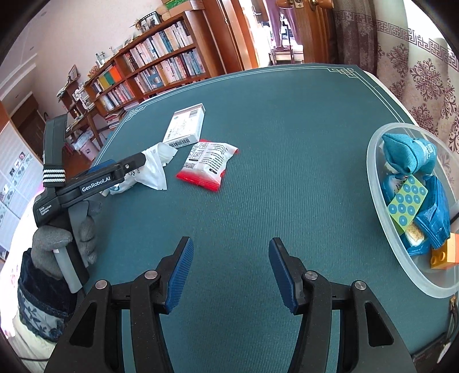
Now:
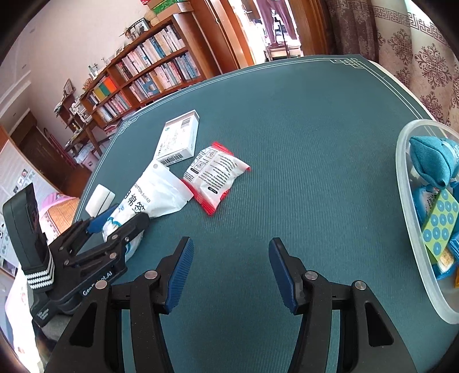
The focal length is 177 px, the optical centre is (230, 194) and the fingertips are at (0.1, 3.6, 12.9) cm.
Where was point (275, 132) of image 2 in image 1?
[271, 129]
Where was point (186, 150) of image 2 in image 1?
[193, 136]
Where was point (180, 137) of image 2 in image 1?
[188, 125]
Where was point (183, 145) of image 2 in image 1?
[191, 131]
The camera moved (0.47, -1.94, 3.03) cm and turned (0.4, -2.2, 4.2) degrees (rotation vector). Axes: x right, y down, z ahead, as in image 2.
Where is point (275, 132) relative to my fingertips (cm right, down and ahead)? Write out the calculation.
Match in image 1: (271, 129)
Lens distortion: small
With the camera's turn undone = (271, 129) rotated by (-0.4, 2.2, -4.2) degrees = (273, 127)
Shift in y = 127 − 132 = -5 px, too small to triangulate
Estimated depth ≈ 20.9 cm
Right of the camera ≈ 5.7 cm
Down from the camera ≈ -7.9 cm
Offset = (right, down, depth) − fingertips = (5.7, -7.9, 20.9) − (0.1, 3.6, 12.9) = (5.6, -11.5, 8.0) cm
Would closing now pinch that exact spot? no
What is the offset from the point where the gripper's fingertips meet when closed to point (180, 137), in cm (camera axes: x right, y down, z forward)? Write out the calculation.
Match in image 1: (188, 125)
Lens distortion: too large to triangulate
Estimated depth ≈ 24.2 cm
Right of the camera ≈ -7.2 cm
Down from the camera ≈ -8.2 cm
Offset = (right, down, depth) − fingertips = (-7.2, -8.2, 24.2) − (0.1, 3.6, 12.9) = (-7.3, -11.8, 11.3) cm
Would closing now pinch that exact spot? no
